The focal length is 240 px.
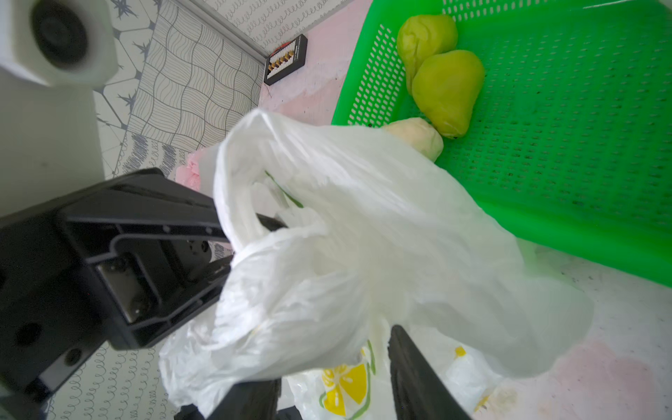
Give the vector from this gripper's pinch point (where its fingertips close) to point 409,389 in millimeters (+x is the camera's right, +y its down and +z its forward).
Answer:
(23, 2, -23)

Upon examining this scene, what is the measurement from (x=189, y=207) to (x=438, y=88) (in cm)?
26.7

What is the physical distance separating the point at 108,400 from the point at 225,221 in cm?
70.0

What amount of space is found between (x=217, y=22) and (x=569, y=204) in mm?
796

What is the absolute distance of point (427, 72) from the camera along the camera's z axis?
0.26m

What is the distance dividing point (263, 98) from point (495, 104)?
0.56 metres

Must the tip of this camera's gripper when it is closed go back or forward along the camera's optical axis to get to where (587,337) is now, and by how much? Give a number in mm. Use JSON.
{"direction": "forward", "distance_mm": 106}

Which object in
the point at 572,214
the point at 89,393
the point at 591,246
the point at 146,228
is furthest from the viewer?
the point at 89,393

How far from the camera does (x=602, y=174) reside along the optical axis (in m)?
0.21

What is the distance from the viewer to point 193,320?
4.63 inches

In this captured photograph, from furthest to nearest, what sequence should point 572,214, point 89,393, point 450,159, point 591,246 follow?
point 89,393 → point 450,159 → point 572,214 → point 591,246

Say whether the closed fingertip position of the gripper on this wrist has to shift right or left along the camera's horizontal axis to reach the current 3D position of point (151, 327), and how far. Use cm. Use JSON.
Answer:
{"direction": "left", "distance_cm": 8.3}

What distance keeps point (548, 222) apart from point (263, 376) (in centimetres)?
19.2

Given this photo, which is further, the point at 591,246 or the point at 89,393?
the point at 89,393

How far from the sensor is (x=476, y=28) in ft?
0.98

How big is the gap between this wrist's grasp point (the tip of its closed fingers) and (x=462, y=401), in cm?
10.2

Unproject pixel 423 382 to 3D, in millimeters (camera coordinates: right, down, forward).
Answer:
(26, 46, 66)

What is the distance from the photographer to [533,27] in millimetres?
264

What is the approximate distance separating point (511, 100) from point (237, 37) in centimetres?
69.4

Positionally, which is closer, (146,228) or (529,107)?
(146,228)

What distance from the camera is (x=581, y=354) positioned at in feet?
0.66

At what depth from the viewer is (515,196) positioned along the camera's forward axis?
24.8 cm

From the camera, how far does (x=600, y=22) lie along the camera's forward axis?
0.23m

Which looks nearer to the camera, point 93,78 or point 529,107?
point 93,78

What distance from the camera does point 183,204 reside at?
10.1 cm

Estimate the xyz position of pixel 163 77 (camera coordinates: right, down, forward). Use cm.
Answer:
(-39.3, -27.6, 54.5)

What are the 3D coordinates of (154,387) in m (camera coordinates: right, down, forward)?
(-0.418, 0.398, 0.550)
